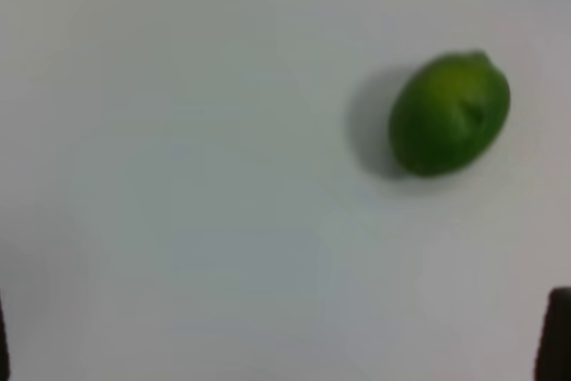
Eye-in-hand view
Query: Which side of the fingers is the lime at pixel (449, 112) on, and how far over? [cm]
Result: 12 centimetres to the right
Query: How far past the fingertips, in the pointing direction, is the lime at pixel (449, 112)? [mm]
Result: Approximately 265 millimetres
